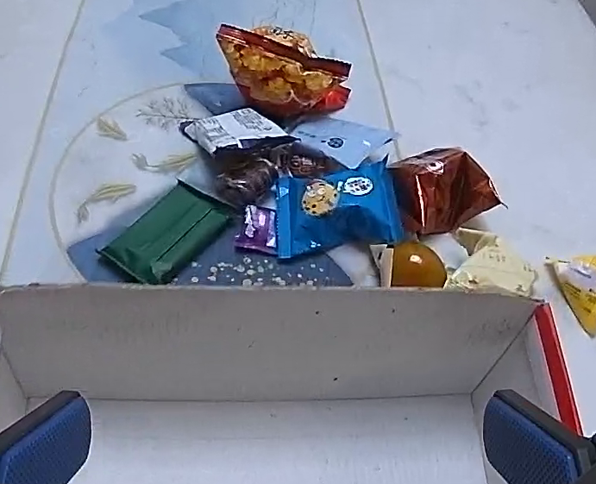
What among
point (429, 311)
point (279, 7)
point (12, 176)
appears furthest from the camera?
point (279, 7)

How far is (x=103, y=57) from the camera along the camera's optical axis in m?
0.555

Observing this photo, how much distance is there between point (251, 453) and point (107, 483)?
8.3cm

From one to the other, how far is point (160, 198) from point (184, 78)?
0.456 feet

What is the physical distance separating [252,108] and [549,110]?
298mm

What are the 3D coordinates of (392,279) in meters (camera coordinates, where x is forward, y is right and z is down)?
(0.423, 0.062, 0.025)

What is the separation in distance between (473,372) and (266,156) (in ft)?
0.695

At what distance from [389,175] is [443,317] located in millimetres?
154

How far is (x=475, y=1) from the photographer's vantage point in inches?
28.25

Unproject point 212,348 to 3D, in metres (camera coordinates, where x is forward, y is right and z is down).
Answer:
(0.327, -0.044, 0.054)

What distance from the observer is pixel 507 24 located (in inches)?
27.38

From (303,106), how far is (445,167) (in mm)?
130

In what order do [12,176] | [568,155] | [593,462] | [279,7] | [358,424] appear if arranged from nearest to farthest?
[593,462] < [358,424] < [12,176] < [568,155] < [279,7]

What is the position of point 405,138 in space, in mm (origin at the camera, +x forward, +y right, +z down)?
(543, 92, -88)

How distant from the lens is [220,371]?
1.135 ft

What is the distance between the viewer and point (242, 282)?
0.431 metres

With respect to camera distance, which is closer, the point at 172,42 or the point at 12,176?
the point at 12,176

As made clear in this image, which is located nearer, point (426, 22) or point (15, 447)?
point (15, 447)

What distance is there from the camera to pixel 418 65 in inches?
24.14

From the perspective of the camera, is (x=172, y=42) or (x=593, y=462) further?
(x=172, y=42)

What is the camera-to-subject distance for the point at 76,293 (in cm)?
28.2

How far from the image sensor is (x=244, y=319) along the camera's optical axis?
1.025ft

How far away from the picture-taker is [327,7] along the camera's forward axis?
2.157 ft
